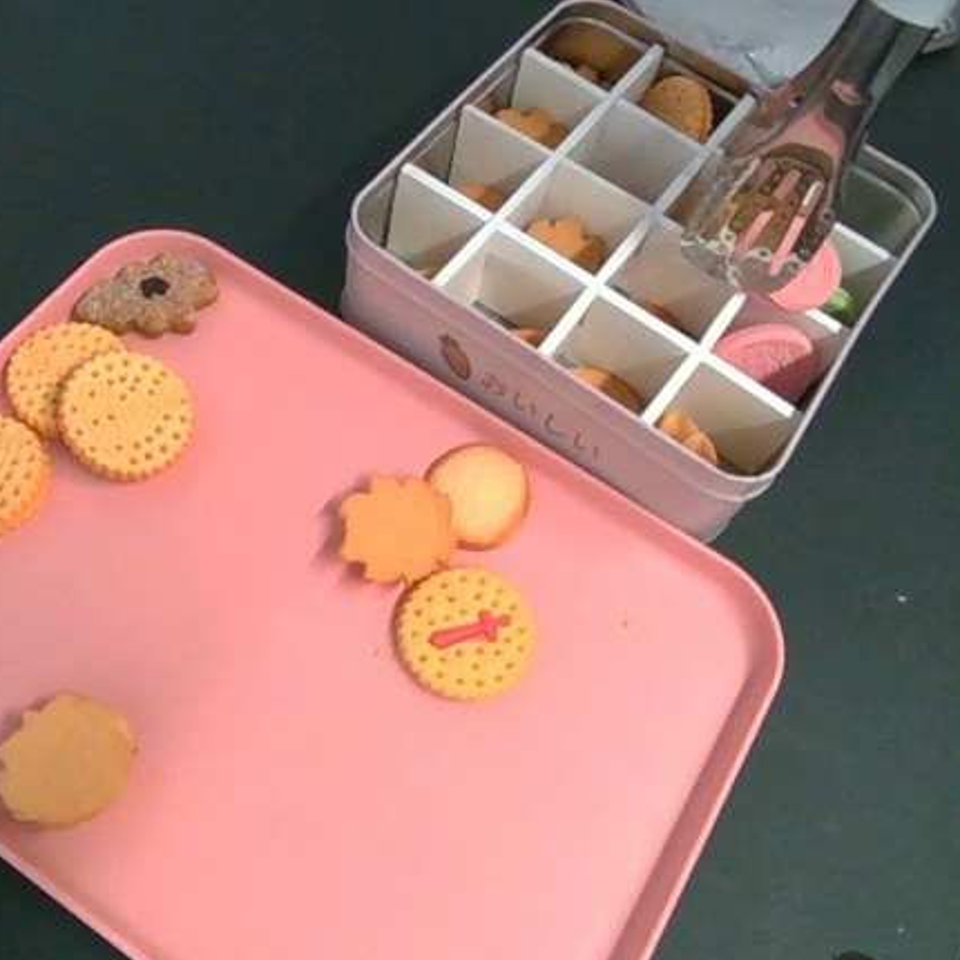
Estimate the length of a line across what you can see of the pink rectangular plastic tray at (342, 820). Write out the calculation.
Physical size ~ 22.0 cm
Edges: (102, 936), (441, 387)
Size in pixels = sqrt((441 - 102)**2 + (936 - 387)**2) = 645 px
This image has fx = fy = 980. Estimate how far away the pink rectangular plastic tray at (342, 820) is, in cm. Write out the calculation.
Depth = focal length * physical size / size in pixels = 980 * 22.0 / 645 = 33.4 cm
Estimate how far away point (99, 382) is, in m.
0.351
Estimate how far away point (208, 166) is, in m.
0.430
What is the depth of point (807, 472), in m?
0.392
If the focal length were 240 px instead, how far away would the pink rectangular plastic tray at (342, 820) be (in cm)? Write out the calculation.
Depth = focal length * physical size / size in pixels = 240 * 22.0 / 645 = 8.2 cm
